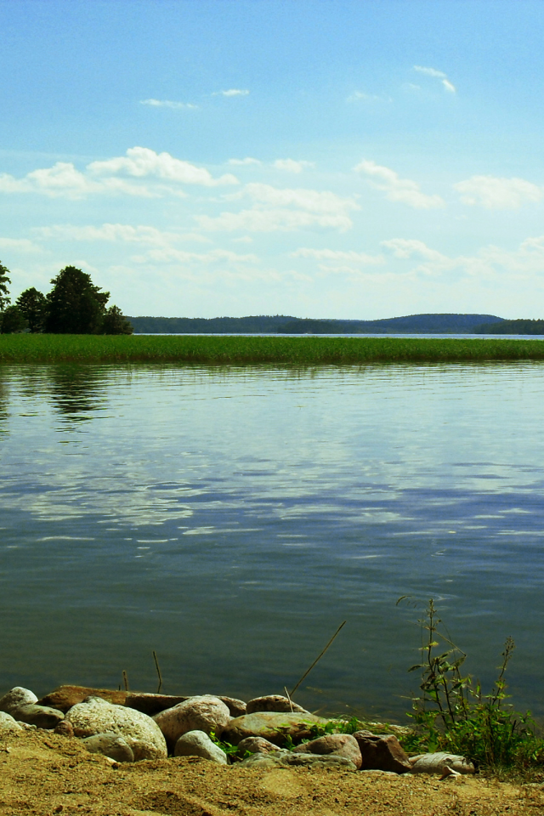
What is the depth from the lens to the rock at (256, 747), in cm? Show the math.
Opposite edges: (238, 751), (279, 746)
True size parallel to the image plane ≈ 26.0 cm
Apparent size = √((279 - 238)² + (751 - 746)²) = 41 px
Focal length ≈ 810 px
Depth = focal length × true size / apparent size = 810 × 26.0 / 41 = 513.7 cm
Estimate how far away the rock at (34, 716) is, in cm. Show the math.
Opposite edges: (11, 709), (61, 720)
True size parallel to the image plane ≈ 33.9 cm
Apparent size = √((61 - 11)² + (720 - 709)²) = 51 px
Depth = focal length × true size / apparent size = 810 × 33.9 / 51 = 538.4 cm
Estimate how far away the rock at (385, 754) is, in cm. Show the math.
Opposite edges: (352, 734), (411, 767)
True size parallel to the image plane ≈ 40.1 cm
Apparent size = √((411 - 352)² + (767 - 734)²) = 68 px
Depth = focal length × true size / apparent size = 810 × 40.1 / 68 = 477.7 cm
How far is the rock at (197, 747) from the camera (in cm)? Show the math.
Opposite edges: (174, 747), (226, 755)
True size parallel to the image plane ≈ 33.0 cm
Apparent size = √((226 - 174)² + (755 - 747)²) = 53 px
Depth = focal length × true size / apparent size = 810 × 33.0 / 53 = 504.3 cm
